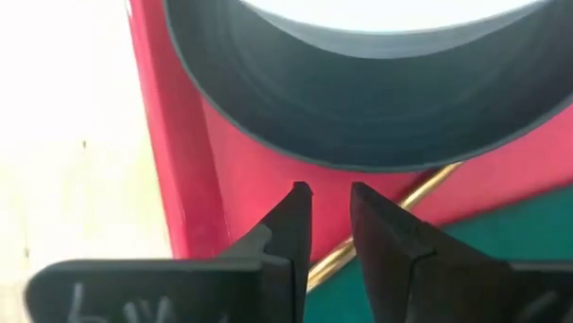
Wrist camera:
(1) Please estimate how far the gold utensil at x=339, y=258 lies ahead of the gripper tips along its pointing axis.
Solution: 23 mm
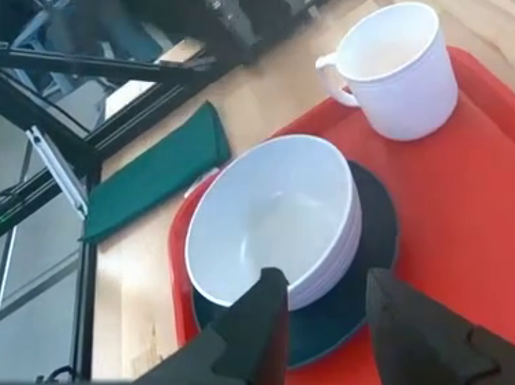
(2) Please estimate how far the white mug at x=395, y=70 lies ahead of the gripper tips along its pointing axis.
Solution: 261 mm
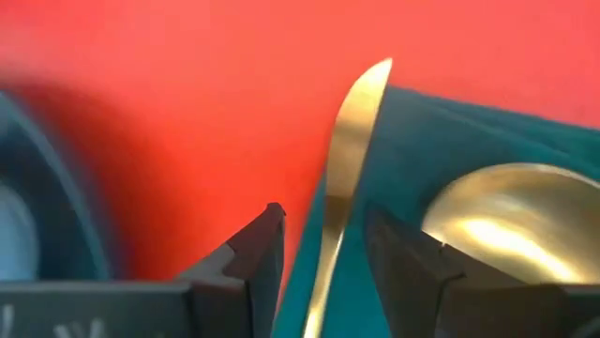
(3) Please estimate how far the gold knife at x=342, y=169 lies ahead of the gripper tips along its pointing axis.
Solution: 7 mm
